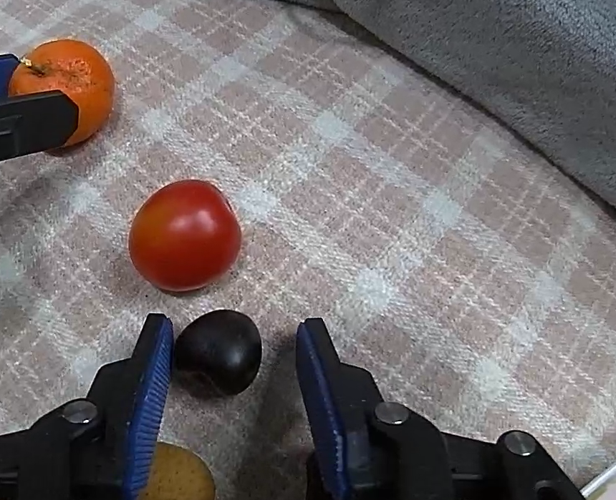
**Can you measure point (597,252) to point (390,204)?
A. 0.151 m
B. 0.088 m
C. 0.261 m
D. 0.051 m**
B.

**Can you measure point (150,204) to point (553,233)?
A. 0.139 m
B. 0.078 m**
A.

**Is point (210,377) more distant from the camera than 0.2 m?
A. No
B. Yes**
A.

**Work out how far point (356,23) is from the camera's viewpoint.
A. 0.299 m
B. 0.170 m
C. 0.919 m
D. 0.524 m**
B.

**What distance is there between point (561,234) and point (356,23)?
A. 0.065 m
B. 0.218 m
C. 0.398 m
D. 0.119 m**
D.

